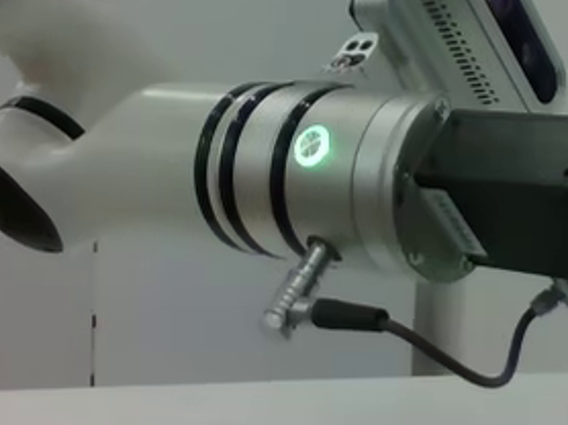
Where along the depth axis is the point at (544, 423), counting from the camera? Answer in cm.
68.4 cm
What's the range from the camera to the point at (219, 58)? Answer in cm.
131.0 cm
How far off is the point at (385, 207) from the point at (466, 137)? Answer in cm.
3.1 cm
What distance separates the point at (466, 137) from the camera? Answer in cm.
35.1 cm
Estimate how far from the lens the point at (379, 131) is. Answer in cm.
35.8 cm
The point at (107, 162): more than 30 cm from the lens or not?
Yes
